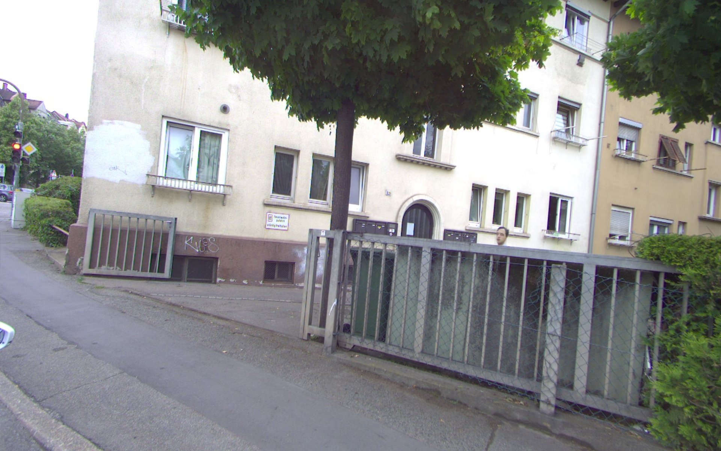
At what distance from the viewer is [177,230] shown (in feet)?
23.6

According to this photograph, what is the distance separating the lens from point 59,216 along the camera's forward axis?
849cm

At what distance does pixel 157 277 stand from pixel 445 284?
5741 millimetres

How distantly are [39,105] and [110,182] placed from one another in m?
100.0

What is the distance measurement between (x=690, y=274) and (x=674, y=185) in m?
15.2

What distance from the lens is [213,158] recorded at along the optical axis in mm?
7566

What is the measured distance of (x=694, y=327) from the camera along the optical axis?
99.2 inches

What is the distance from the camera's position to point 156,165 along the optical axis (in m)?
7.01

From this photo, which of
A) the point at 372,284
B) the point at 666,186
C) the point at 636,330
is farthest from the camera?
the point at 666,186

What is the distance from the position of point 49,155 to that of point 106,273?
65.7 m

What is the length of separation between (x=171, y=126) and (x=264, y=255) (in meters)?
3.04

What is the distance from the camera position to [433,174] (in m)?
9.65

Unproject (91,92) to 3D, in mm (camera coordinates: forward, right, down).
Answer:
(6547, -4782, -2430)

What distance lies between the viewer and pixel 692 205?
14.5 m

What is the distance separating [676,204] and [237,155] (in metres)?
15.9

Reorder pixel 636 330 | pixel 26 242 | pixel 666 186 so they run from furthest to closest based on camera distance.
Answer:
pixel 666 186, pixel 26 242, pixel 636 330

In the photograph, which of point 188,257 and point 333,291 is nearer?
point 188,257

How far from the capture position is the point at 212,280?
7.59m

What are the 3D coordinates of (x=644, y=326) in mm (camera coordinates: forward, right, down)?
(2744, 2090, 646)

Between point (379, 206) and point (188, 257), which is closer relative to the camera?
point (188, 257)

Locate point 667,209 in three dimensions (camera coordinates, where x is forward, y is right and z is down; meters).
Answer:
(13.91, 11.46, -0.93)

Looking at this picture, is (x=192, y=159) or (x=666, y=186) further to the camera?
(x=666, y=186)

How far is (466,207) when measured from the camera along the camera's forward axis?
33.4ft
